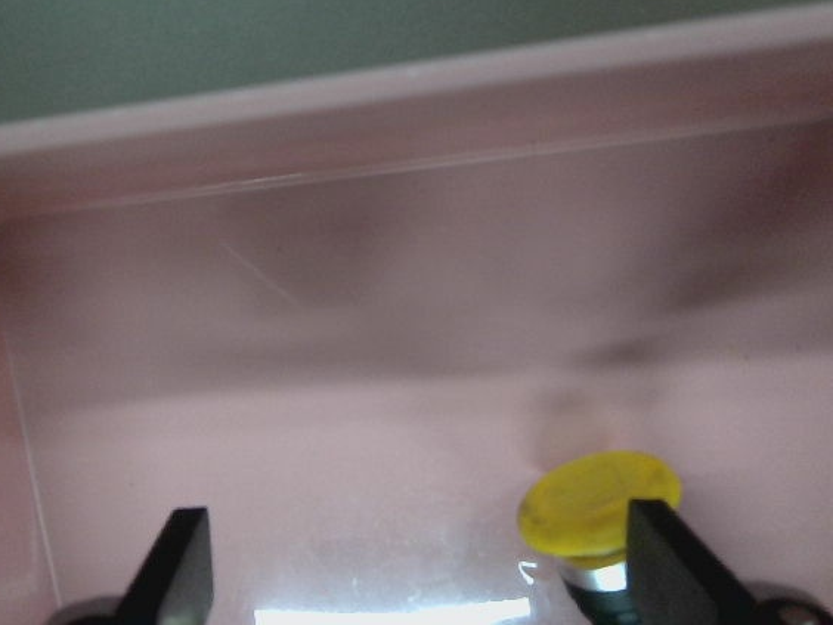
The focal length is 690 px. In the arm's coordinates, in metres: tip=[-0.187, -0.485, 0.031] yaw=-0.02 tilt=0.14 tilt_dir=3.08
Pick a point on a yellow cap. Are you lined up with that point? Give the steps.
Yellow cap: pixel (572, 514)
Going straight down, the gripper lands at: (423, 468)
Gap right in the picture: about 0.037 m
Gap up in the picture: about 0.001 m
Picture right, in the arm's axes = (cos(yaw), sin(yaw)) = (cos(-0.02), sin(-0.02)) = (1.000, -0.020)
Picture up, in the arm's axes = (-sin(yaw), cos(yaw)) = (0.020, 1.000)
Move = gap right * picture right + gap up * picture up = 0.037 * (1.000, -0.020) + 0.001 * (0.020, 1.000) = (0.037, 0.000) m
Goal = tip + move = (-0.187, -0.485) + (0.037, 0.000) = (-0.150, -0.485) m
Distance to move = sqrt(0.037^2 + 0.000^2) = 0.037 m
Lined up (within 0.02 m)? 0.037 >= 0.02, so no
